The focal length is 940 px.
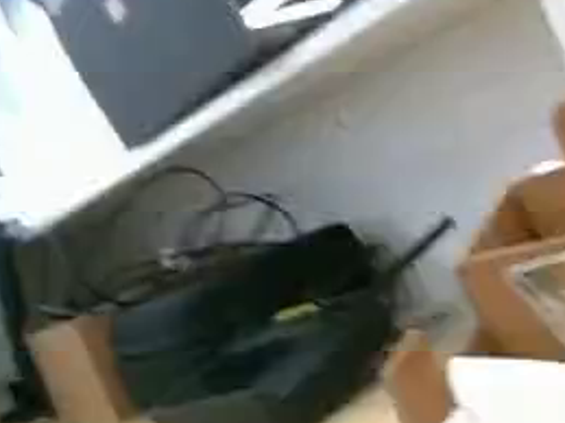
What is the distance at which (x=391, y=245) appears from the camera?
0.847 metres

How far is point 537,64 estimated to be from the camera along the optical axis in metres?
0.691

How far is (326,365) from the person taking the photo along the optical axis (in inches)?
24.65

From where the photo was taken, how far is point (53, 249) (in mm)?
1171

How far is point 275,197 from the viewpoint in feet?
3.079
